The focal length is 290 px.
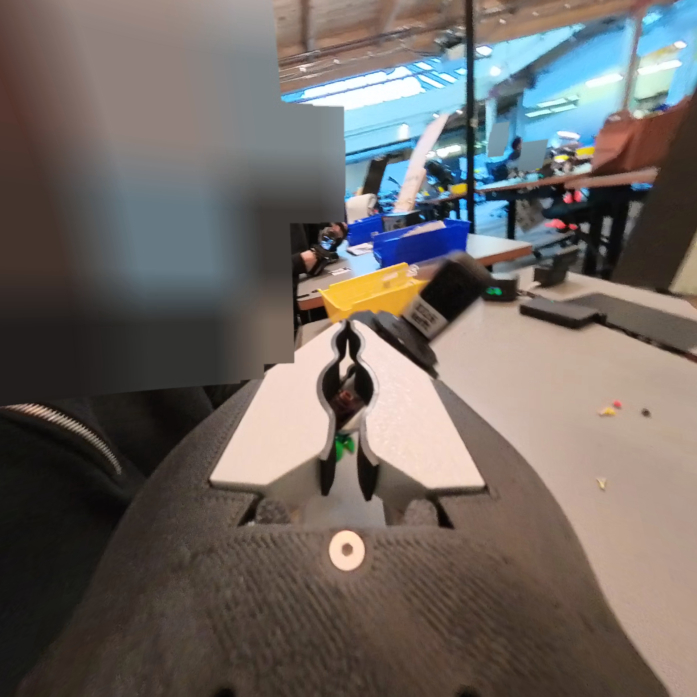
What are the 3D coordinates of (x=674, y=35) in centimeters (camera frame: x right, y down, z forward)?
(489.7, -470.1, 439.6)

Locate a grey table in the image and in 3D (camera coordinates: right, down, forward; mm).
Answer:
(528, 396), at (264, 70, 430)

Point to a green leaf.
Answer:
(345, 447)

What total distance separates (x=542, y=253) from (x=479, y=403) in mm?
3524

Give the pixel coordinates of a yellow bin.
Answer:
(362,296)

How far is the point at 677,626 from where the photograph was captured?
0.669ft

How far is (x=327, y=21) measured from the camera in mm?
4451

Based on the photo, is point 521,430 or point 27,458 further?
point 521,430

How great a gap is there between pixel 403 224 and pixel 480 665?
1.280 metres

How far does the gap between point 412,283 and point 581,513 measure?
1.692 ft

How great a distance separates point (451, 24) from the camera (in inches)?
193.79

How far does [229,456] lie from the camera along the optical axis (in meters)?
0.070

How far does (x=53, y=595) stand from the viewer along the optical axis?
16.4cm

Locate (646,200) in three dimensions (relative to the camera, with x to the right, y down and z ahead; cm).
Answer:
(35.4, -17.6, 34.7)

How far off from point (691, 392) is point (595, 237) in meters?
2.508

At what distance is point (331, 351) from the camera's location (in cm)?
10.9

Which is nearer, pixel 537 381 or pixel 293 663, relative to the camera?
pixel 293 663

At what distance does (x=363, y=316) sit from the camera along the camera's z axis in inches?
10.29

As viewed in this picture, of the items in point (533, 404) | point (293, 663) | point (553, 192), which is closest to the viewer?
point (293, 663)

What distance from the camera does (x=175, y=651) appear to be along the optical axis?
0.040m
